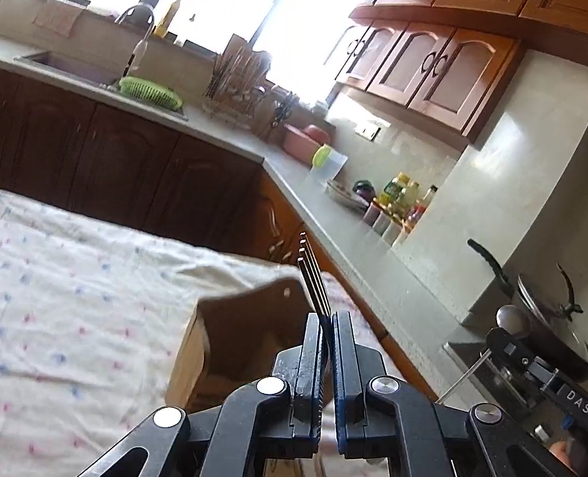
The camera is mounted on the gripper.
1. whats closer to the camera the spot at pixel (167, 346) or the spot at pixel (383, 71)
the spot at pixel (167, 346)
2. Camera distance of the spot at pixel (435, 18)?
1.04 m
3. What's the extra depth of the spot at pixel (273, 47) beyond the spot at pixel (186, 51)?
0.32 m
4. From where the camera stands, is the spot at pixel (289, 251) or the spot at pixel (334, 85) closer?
the spot at pixel (289, 251)
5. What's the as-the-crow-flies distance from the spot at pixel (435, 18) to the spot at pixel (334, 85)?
1.02 m
